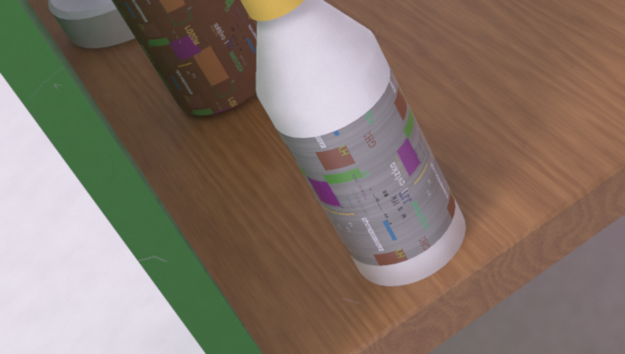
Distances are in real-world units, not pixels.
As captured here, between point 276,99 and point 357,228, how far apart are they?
0.081 meters

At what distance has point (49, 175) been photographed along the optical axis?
6.747ft

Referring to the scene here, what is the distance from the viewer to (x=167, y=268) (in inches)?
20.60

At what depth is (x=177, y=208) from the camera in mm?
748

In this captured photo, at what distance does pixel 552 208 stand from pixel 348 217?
101mm

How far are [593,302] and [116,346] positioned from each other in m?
0.638

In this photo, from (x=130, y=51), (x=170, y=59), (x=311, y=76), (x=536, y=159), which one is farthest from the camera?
(x=130, y=51)

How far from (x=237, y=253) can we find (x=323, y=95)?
0.170m

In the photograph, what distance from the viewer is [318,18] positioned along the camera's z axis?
0.546m

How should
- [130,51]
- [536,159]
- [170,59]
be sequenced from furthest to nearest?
1. [130,51]
2. [170,59]
3. [536,159]

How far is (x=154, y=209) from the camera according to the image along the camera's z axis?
1.667 ft

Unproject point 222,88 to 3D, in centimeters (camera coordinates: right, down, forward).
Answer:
(-5.5, -5.4, 78.3)

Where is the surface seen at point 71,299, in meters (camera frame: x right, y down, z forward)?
(-0.338, 0.171, 1.783)

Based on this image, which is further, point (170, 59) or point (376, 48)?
point (170, 59)

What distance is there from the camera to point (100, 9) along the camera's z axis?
0.909 metres

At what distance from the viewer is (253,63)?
2.576ft

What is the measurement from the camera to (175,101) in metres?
0.818

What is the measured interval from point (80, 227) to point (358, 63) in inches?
55.52

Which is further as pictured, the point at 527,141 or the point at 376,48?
the point at 527,141

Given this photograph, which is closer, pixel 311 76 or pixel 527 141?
pixel 311 76

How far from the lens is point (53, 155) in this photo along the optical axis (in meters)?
2.099

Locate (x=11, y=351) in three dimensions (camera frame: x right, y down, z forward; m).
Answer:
(-0.416, 0.241, 1.753)

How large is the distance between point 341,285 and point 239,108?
0.199 meters
